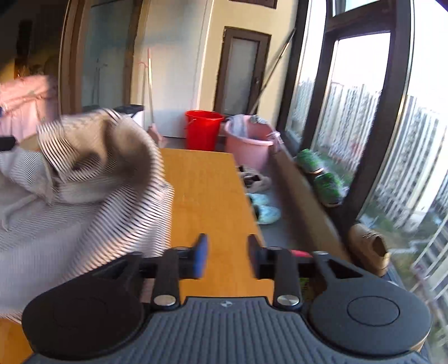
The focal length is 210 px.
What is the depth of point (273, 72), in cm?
165.1
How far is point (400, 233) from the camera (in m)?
0.528
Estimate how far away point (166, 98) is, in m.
1.763
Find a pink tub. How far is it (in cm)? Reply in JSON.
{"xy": [249, 152], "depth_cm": 141.8}
